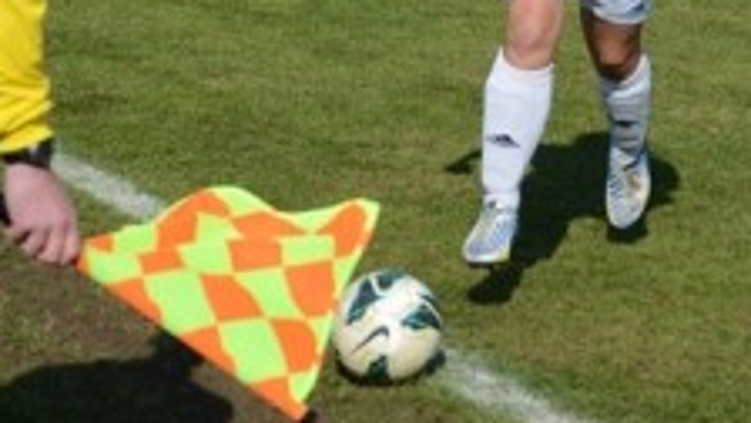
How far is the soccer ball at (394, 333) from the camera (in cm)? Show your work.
Endpoints: (386, 269), (386, 384)
Real size: about 28.4 cm
Size in the image = 384 - 269 = 115 px
Focal length: about 2340 px
Depth = focal length * real size / size in the image = 2340 * 28.4 / 115 = 577.9 cm
